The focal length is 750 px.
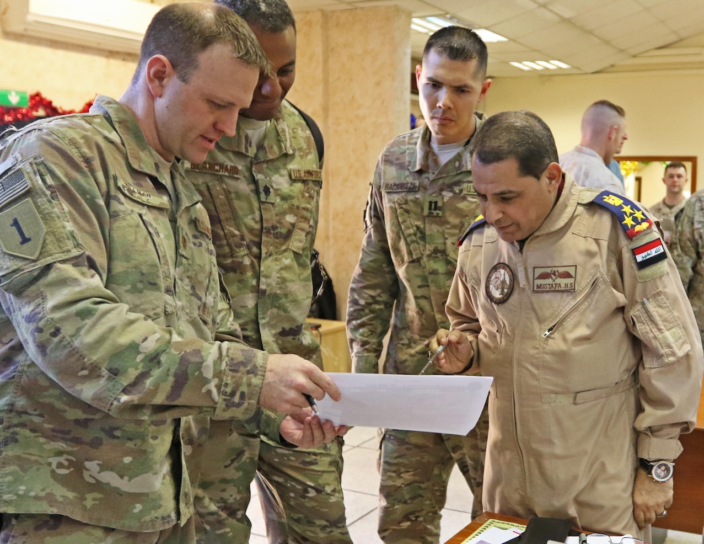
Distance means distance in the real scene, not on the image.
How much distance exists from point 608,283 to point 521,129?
0.42 meters

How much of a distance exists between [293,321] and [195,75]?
3.06 feet

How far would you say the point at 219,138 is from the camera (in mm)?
1552

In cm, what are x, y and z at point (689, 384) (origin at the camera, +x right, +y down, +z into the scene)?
(79, 26, 175)

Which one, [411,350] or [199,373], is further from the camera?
[411,350]

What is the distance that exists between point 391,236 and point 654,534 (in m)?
2.26

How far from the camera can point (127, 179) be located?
1431 millimetres

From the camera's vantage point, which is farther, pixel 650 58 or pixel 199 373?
pixel 650 58

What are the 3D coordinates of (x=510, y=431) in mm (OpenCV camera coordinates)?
(399, 403, 1890)

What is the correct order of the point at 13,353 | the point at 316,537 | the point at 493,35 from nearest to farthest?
the point at 13,353 < the point at 316,537 < the point at 493,35

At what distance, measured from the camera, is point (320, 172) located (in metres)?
2.34

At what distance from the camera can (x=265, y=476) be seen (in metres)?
2.25

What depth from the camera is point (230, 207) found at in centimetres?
212

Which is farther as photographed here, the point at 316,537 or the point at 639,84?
the point at 639,84

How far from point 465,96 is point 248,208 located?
2.75 ft

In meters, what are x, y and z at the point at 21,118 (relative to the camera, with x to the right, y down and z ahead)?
(-1.94, -0.90, 4.35)

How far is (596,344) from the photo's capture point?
70.7 inches

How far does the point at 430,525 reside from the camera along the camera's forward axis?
261cm

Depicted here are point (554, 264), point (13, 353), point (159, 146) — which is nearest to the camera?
point (13, 353)

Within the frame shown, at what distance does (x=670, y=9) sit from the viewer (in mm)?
7897

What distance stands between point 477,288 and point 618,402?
45 cm

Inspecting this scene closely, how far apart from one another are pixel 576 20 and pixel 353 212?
10.5 ft

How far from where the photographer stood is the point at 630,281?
1779mm
